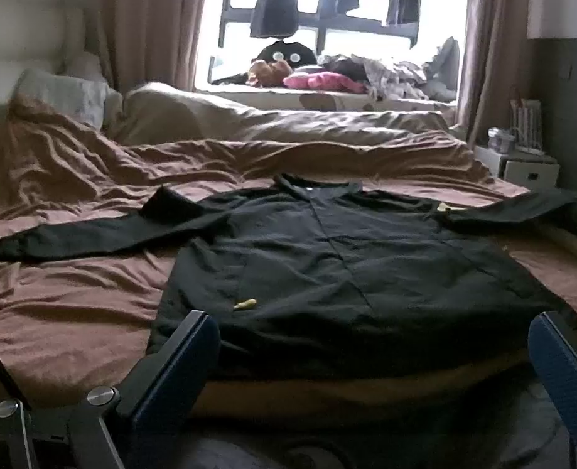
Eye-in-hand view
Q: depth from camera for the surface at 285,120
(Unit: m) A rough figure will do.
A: I'd say 1.45 metres.
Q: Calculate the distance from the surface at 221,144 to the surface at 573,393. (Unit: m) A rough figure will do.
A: Best guess: 1.21 metres.
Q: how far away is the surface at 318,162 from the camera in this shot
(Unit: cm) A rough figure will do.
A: Roughly 117 centimetres from the viewpoint.
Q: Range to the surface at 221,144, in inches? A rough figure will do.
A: The camera is 47 inches from the surface at 221,144.
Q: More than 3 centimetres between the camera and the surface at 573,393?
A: yes
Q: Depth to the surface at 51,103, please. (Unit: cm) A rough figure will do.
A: I'd say 113 centimetres.
